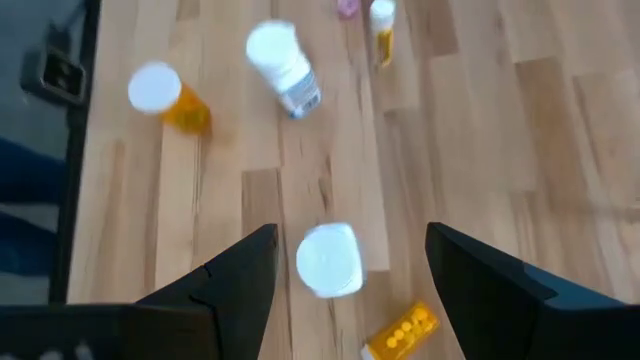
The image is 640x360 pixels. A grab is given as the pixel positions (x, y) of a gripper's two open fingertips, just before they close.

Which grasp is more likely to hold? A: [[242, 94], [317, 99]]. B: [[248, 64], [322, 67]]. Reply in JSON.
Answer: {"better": "B", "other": "slips"}

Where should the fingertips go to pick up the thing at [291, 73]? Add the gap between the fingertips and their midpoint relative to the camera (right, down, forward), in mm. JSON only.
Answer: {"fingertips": [[250, 84], [315, 50]], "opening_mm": 61, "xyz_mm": [-36, -93, 268]}

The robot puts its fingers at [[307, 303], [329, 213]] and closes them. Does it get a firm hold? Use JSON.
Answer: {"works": true}

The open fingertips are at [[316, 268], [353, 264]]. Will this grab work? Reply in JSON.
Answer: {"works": false, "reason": "too_narrow"}

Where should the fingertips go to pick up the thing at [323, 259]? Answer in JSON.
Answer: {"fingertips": [[323, 215], [346, 309]]}

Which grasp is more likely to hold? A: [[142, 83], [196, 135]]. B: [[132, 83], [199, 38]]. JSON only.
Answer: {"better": "A", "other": "misses"}

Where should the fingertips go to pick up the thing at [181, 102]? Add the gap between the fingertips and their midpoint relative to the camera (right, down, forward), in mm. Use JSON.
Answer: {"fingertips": [[151, 130], [195, 75]], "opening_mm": 66, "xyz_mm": [-143, -72, 301]}

